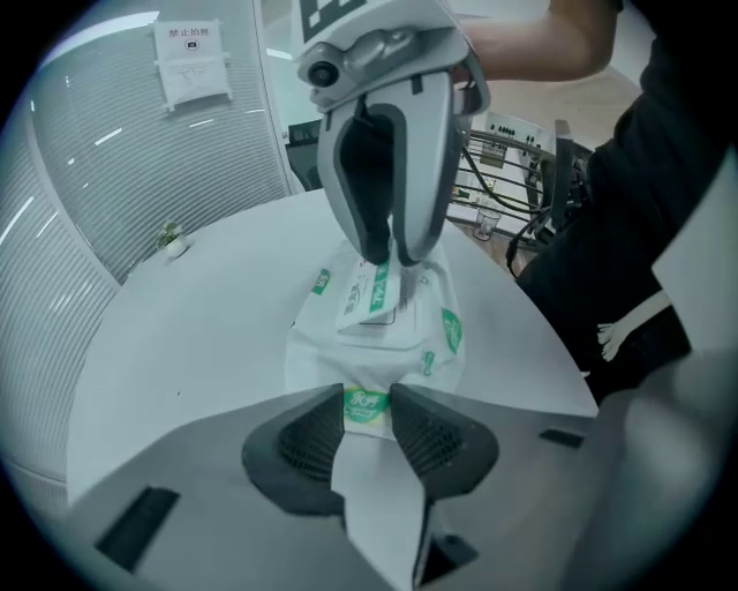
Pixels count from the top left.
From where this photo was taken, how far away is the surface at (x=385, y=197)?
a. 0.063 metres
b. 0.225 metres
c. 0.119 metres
c
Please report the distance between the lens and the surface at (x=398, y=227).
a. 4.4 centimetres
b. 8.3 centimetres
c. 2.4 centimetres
b
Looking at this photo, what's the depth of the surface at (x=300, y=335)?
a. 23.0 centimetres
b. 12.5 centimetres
b
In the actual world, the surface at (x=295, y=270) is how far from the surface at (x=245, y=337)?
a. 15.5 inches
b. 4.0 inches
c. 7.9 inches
b
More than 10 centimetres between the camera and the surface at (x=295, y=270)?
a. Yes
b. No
a
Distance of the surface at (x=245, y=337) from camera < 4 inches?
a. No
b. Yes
a
